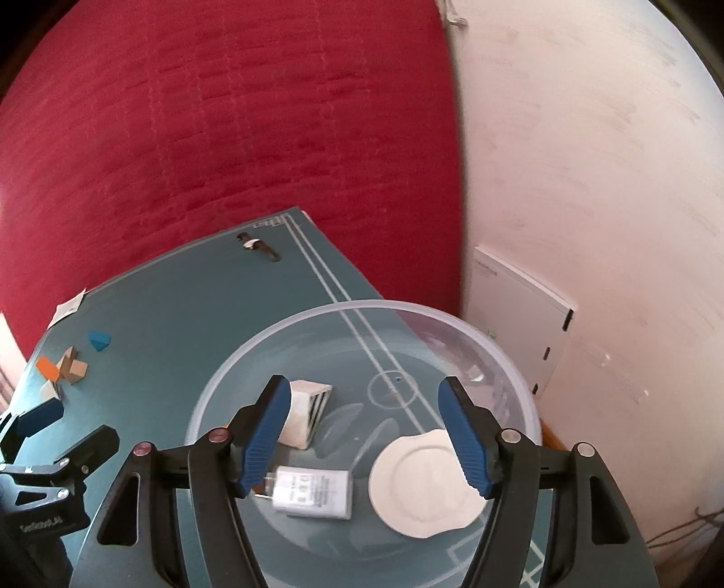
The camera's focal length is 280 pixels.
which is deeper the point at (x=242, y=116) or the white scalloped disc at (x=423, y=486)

The point at (x=242, y=116).

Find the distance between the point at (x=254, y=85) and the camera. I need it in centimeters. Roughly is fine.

Around 45 cm.

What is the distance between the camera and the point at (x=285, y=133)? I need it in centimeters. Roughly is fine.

Around 54 cm.

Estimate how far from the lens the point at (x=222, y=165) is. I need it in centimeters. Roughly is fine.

Around 52 cm.

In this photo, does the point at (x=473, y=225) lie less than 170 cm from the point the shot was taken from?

Yep.

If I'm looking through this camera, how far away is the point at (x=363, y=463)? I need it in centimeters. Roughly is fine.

Around 16 cm.

